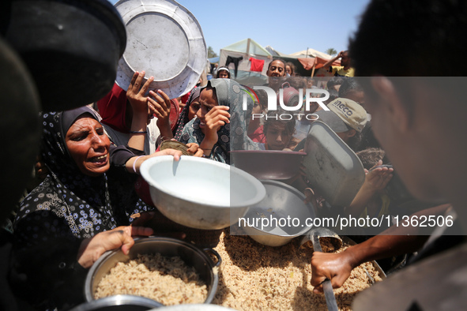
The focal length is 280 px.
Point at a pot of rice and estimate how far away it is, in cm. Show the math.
Pixel: (156, 273)
Edges: (88, 275), (217, 271)
Size in pixels = √((217 - 88)² + (275 - 271)²) = 129 px
True size ≈ 29.0 cm
Distance from the camera = focal length · true size / size in pixels = 280 · 29.0 / 129 = 62.9 cm
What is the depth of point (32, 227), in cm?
69.5
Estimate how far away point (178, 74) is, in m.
0.96
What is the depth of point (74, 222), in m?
0.80
